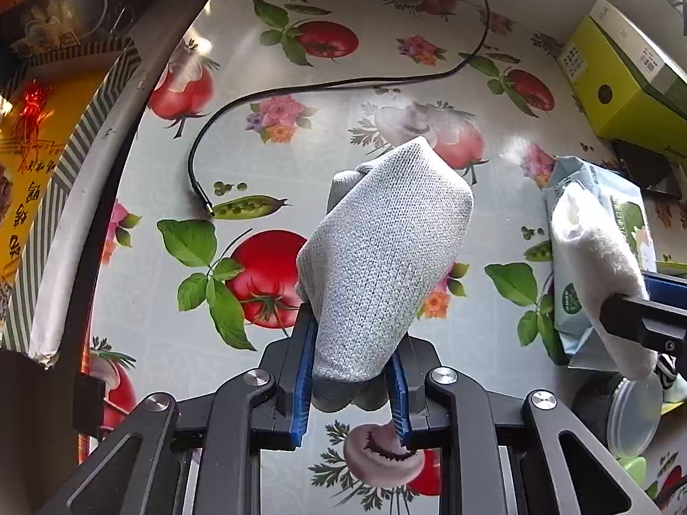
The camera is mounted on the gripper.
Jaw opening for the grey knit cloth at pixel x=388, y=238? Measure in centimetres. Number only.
3.9
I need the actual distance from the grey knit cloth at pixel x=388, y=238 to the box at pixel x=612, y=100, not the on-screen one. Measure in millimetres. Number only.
399
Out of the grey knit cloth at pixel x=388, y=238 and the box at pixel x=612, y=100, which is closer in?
grey knit cloth
